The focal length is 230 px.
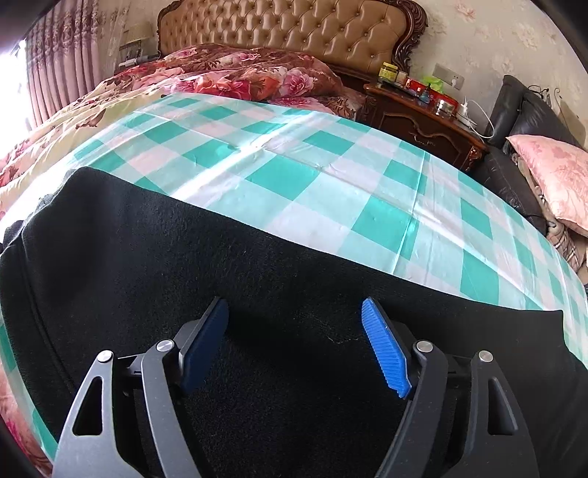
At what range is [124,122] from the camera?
1.050ft

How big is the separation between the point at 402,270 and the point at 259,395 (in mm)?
140

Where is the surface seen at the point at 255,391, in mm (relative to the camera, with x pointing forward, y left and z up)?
(102, 22, -80)

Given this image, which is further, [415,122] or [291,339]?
[415,122]

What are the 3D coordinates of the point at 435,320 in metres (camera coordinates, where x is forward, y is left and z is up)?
(0.130, -0.097, -0.054)

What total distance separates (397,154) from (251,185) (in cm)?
23.0

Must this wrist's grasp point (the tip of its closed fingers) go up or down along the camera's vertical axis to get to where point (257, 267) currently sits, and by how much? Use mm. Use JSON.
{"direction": "up", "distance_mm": 20}

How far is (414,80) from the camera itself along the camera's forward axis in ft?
2.537

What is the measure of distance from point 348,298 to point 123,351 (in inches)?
5.99

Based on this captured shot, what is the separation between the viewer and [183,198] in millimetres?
201

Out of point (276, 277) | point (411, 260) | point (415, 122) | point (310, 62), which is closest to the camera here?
point (276, 277)

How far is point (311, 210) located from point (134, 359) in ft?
0.572

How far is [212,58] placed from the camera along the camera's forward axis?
2.912 feet

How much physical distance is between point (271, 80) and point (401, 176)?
0.649m

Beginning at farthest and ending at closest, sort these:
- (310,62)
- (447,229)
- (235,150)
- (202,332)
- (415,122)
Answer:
(310,62) > (415,122) > (235,150) > (447,229) > (202,332)

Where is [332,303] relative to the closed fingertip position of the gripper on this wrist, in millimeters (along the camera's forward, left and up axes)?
(7, -22, -1)

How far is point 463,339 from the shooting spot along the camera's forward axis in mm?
121

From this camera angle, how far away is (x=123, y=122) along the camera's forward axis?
0.317 meters

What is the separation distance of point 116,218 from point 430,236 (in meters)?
0.306

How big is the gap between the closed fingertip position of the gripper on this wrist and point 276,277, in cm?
2.5

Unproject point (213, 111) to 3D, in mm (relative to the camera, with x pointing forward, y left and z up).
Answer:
(364, 160, 255)

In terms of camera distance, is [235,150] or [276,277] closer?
[276,277]

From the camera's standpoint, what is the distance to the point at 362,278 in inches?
5.82

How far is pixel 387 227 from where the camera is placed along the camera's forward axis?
19.9 centimetres

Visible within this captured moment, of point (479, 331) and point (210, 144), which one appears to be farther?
point (210, 144)

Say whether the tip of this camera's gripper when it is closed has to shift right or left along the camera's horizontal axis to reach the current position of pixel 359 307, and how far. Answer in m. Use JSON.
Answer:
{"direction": "right", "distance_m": 0.039}

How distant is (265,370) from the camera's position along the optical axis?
0.110m
